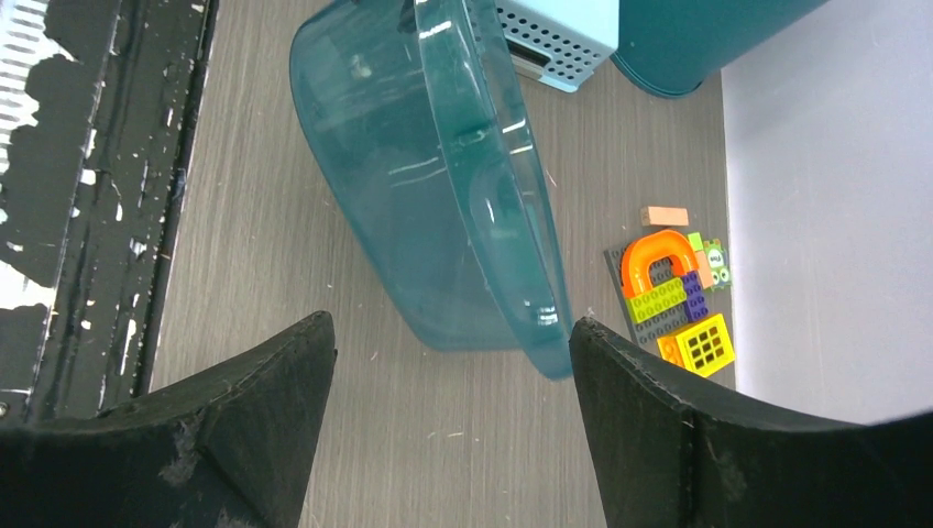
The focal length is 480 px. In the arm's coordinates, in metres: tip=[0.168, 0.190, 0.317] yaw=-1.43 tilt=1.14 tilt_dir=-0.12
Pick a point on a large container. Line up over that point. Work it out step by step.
Large container: at (409, 105)
Spot straight below the gripper: (288, 351)
Error right in the picture ≈ -0.011 m (as if seen from straight overhead; perspective puts the point's pixel right of the landing spot)
Error up in the picture ≈ 0.080 m
Picture right, in the arm's axes = (cos(yaw), sin(yaw)) = (cos(-1.43), sin(-1.43)) = (0.140, -0.990)
Picture up, in the arm's axes = (-sin(yaw), cos(yaw)) = (0.990, 0.140)
Move = error right * picture right + error up * picture up = -0.011 * (0.140, -0.990) + 0.080 * (0.990, 0.140) = (0.078, 0.022) m
New position = tip + move = (0.168, 0.190) + (0.078, 0.022) = (0.246, 0.212) m
Distance to move = sqrt(0.078^2 + 0.022^2) = 0.081 m
Lined up already (within 0.02 m)? 0.081 >= 0.02, so no
